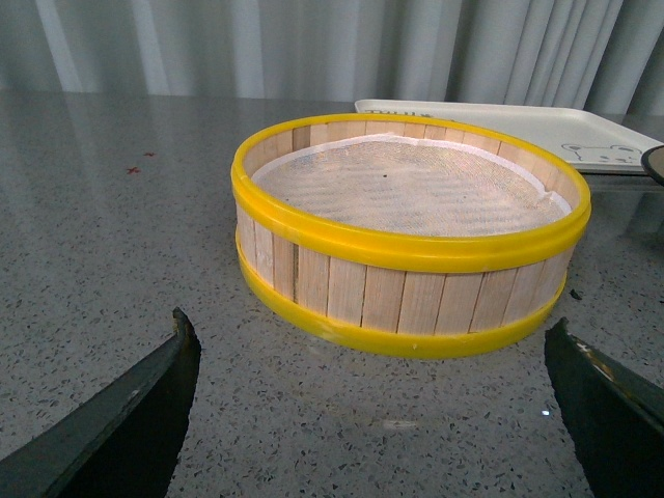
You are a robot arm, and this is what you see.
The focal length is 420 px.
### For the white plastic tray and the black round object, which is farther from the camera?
The white plastic tray, I'd say.

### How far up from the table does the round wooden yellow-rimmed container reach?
It's 6.4 centimeters tall.

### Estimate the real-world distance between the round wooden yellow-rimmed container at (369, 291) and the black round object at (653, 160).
It comes to 31.4 centimeters.

